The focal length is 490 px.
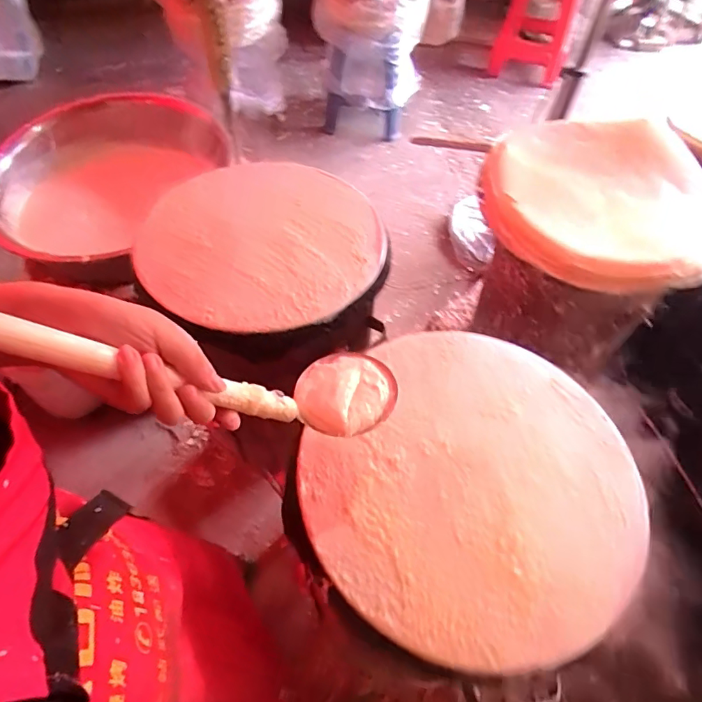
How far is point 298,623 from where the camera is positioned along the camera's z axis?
46.13 inches

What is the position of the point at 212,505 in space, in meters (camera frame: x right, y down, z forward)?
(-0.374, 0.419, 1.331)

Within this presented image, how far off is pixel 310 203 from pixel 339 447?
433 millimetres

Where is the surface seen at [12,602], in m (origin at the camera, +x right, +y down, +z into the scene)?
(-0.160, 0.119, 0.232)

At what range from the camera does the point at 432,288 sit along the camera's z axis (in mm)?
1760

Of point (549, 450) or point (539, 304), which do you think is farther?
point (539, 304)

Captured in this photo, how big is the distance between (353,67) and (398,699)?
2.183 metres

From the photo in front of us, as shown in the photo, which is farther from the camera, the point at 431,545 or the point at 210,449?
the point at 210,449

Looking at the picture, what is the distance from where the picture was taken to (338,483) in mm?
531

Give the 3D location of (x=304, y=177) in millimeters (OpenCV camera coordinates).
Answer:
(-80, -297, 843)

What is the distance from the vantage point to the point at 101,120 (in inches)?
46.14

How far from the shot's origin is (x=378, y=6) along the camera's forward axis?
1781 millimetres

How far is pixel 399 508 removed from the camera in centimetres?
51.3

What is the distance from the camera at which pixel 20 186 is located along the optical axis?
1.103m

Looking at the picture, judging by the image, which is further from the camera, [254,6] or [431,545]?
[254,6]

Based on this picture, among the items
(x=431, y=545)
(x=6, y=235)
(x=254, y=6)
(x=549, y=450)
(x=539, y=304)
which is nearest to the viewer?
(x=431, y=545)

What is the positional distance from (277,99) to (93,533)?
2060 millimetres

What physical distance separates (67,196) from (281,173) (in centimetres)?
59.0

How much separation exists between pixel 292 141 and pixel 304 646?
6.783ft

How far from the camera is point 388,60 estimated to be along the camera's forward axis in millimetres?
1898

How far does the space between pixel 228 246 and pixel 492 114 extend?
208.5cm

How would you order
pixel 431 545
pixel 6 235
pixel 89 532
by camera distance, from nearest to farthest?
1. pixel 89 532
2. pixel 431 545
3. pixel 6 235

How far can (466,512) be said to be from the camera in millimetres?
510
